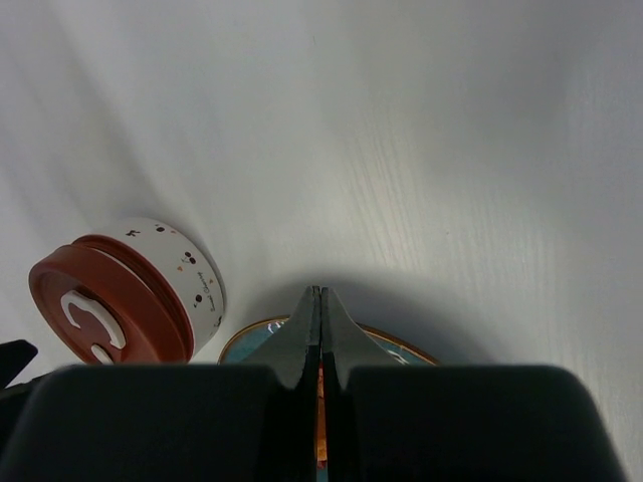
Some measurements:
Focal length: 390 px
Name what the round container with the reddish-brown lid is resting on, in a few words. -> A pale, whitish surface
In terms of depth, which comes first from the camera: the point near (186, 274) or the spot at (418, 135)? -> The spot at (418, 135).
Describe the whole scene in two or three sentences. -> A dark gripper reaches in from the bottom of the view over a pale, mostly empty surface. To the left is a white cup-like container with small printed designs and a reddish-brown lid. A teal round item with a gold-coloured rim is partly hidden behind the gripper.
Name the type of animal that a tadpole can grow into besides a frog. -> A toad
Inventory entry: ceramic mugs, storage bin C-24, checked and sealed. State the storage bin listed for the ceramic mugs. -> The ceramic mugs are listed in storage bin C-24.
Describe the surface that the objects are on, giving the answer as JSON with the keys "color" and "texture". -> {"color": "whitish grey", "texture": "smooth with faint grain-like lines"}
Verify: the spot at (377, 34) has smaller depth from the camera than the spot at (236, 287). (Y/N) -> Y.
